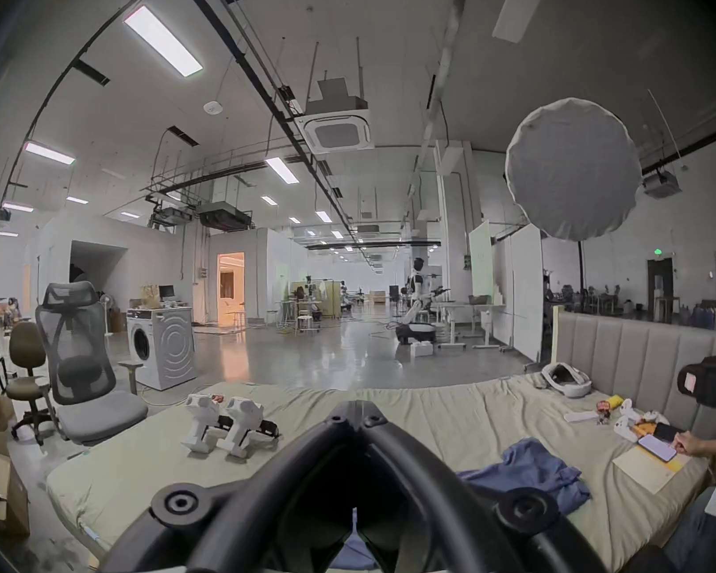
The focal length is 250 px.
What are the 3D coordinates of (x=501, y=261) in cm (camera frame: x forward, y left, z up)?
(385.7, -245.6, 45.3)

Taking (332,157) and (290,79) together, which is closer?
(290,79)

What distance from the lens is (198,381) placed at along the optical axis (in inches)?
92.95

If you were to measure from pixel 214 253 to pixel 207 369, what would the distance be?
18.215ft

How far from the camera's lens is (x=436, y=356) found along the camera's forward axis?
11.761 ft

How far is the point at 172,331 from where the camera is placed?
2.133 meters

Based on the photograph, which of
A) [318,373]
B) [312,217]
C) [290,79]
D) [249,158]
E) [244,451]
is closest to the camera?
[244,451]

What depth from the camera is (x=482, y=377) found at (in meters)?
2.496

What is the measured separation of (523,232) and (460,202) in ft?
11.820

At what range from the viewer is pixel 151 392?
1806 mm

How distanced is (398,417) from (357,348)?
3.594 meters

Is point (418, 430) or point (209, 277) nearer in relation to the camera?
point (418, 430)

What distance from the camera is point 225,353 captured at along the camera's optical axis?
3915 mm

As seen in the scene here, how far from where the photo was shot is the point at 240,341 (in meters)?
4.885

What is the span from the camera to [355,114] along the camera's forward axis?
9.311 ft

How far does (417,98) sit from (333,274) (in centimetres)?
555.6

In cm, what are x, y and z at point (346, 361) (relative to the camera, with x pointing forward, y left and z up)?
(360.0, 16.6, -110.0)

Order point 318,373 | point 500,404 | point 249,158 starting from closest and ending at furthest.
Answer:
point 500,404, point 318,373, point 249,158

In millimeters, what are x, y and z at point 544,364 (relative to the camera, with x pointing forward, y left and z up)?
(2443, -2304, -933)

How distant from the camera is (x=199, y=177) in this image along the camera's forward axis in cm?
478.2

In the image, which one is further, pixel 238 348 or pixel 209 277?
pixel 209 277

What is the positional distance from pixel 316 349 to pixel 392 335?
1799 millimetres

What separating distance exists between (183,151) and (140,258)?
10.631ft
